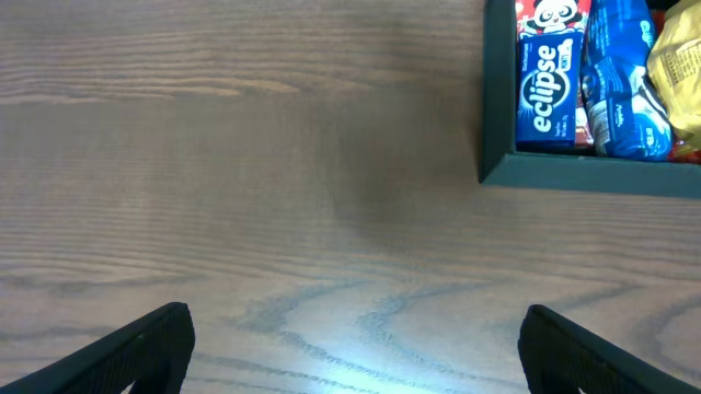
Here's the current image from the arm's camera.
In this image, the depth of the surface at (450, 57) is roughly 0.340 m.
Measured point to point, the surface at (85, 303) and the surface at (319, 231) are 0.232 m apart.
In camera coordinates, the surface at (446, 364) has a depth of 0.282 m.
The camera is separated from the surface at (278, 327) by 0.304 m.
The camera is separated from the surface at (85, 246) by 0.343 m.
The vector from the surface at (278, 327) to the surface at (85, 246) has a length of 0.211 m.
